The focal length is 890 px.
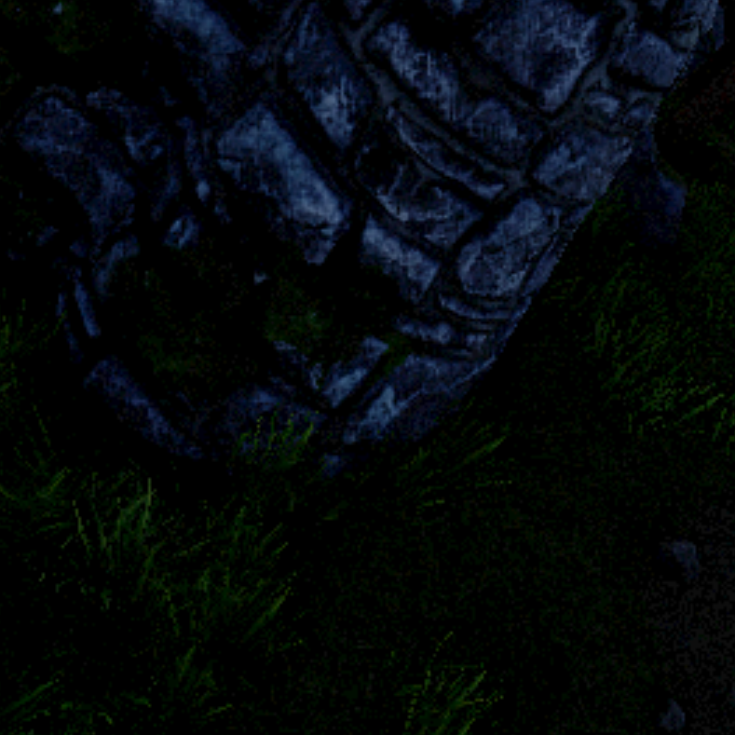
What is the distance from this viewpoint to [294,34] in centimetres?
485

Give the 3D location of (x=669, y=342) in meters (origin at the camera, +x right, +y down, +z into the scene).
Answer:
(2.82, -0.25, 8.07)

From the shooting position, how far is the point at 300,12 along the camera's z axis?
4.92m

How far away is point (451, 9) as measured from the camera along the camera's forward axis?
4409 millimetres

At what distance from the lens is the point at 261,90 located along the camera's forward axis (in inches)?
198

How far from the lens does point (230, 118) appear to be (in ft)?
16.9

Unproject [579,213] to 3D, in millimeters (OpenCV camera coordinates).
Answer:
(1339, -977, 5422)

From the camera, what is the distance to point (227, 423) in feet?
18.1

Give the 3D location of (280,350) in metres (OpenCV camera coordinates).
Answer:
(-0.46, -0.14, 5.32)

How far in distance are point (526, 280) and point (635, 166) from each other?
3.68 metres

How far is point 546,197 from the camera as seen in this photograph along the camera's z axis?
509cm

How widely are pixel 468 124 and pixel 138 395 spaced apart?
2.48 meters

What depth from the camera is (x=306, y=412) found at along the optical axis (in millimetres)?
5512

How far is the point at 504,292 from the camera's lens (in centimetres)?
549

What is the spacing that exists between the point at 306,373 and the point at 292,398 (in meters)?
0.18
